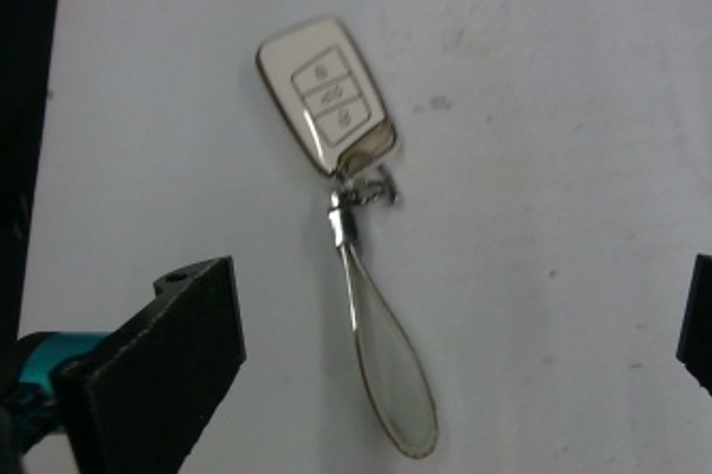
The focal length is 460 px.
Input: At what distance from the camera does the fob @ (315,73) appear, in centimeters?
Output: 19.2 cm.
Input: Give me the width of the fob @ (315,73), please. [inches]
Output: 1.5 in.
